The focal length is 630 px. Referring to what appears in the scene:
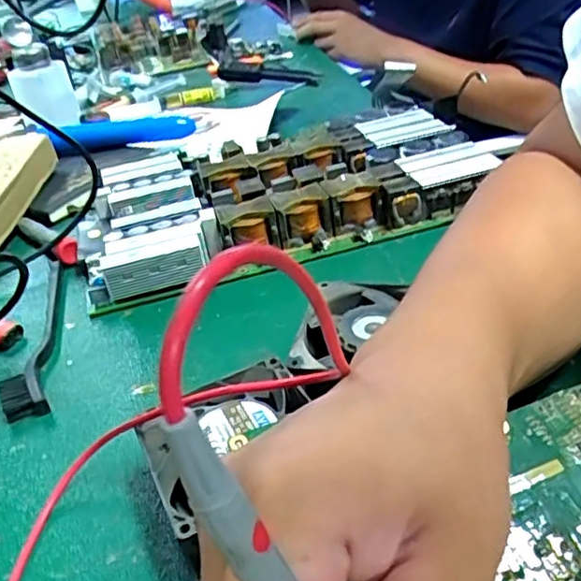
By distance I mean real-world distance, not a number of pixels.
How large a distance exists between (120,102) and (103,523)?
0.62m

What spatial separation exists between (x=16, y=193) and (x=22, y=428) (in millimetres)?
269

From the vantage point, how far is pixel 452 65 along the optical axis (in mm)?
967

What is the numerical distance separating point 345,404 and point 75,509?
20.6 cm

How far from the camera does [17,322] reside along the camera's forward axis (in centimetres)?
45.2

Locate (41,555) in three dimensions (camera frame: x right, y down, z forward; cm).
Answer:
(-11.5, 12.3, 29.4)

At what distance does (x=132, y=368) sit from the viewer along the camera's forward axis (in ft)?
1.32

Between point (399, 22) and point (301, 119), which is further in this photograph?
point (399, 22)

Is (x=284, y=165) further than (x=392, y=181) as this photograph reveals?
Yes

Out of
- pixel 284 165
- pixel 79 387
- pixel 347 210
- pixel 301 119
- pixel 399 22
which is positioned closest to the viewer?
pixel 79 387

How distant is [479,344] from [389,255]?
26.8 centimetres

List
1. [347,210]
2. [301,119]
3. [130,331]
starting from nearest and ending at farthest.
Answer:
1. [130,331]
2. [347,210]
3. [301,119]

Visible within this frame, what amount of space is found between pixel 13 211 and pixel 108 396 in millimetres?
253

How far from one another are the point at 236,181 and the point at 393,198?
0.14 metres

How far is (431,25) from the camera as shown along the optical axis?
1036 millimetres

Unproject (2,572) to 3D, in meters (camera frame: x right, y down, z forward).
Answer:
(-0.132, 0.129, 0.290)

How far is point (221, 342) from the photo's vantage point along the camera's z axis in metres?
0.41

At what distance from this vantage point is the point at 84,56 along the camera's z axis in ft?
3.40

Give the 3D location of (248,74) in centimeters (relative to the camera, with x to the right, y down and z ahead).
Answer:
(-5.5, -28.2, 82.7)

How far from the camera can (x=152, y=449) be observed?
0.30m

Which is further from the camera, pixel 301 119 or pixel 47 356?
pixel 301 119

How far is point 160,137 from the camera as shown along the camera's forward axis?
0.68 metres

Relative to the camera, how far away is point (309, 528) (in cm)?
13.3
